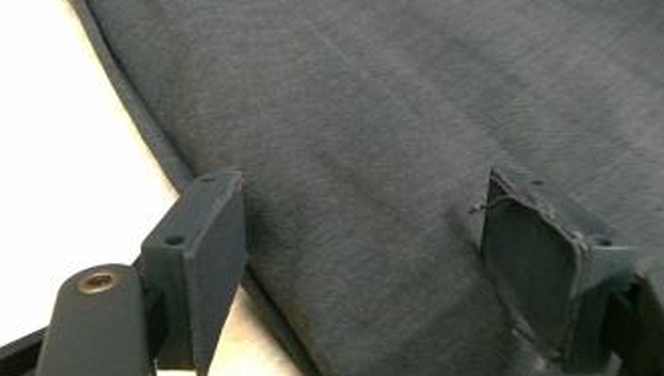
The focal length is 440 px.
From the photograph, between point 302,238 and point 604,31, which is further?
point 604,31

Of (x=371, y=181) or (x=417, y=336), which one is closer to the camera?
(x=417, y=336)

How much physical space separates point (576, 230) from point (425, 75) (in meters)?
0.103

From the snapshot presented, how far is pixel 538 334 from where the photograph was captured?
82mm

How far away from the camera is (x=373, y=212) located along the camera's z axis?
0.385 ft

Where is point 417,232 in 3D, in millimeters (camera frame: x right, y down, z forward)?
(22, 11, 114)

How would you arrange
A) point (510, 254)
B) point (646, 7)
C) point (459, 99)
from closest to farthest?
point (510, 254)
point (459, 99)
point (646, 7)

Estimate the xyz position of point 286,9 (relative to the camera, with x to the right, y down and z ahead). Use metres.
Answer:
(-0.018, -0.070, 0.169)

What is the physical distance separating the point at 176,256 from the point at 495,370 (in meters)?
0.072

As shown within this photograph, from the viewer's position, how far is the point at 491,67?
167 millimetres

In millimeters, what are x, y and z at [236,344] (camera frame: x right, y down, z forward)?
(-24, 40, 112)

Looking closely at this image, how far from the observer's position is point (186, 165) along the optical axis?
138 mm

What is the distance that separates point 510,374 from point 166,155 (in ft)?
0.371

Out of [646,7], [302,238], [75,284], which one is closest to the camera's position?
[75,284]

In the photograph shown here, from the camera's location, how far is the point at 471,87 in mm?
163

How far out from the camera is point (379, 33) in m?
0.171

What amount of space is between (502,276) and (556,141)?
0.078 meters

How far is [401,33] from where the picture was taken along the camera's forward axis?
0.565ft

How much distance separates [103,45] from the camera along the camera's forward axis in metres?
0.164

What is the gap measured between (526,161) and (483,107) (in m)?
0.026

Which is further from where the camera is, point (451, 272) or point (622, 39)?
point (622, 39)

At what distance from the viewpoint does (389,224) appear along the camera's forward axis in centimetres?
11.5
